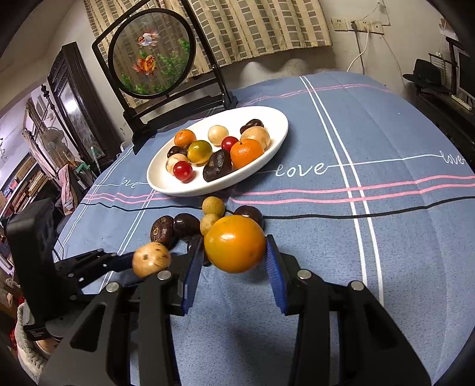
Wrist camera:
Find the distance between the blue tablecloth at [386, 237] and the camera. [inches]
4 in or so.
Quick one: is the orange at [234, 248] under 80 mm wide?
yes
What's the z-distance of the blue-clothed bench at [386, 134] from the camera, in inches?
Roughly 7 in.
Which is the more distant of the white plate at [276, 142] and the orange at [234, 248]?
Probably the white plate.
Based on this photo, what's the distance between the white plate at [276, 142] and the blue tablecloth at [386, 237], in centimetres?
Straight line: 17 cm.
